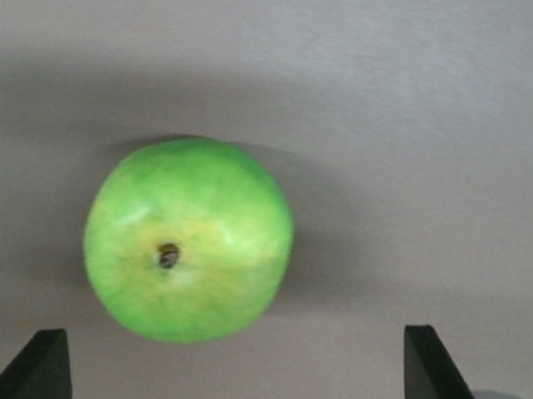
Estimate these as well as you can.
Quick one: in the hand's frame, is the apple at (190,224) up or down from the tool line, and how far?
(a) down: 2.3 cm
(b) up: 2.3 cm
b
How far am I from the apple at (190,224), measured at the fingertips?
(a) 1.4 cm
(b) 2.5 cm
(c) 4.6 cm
c
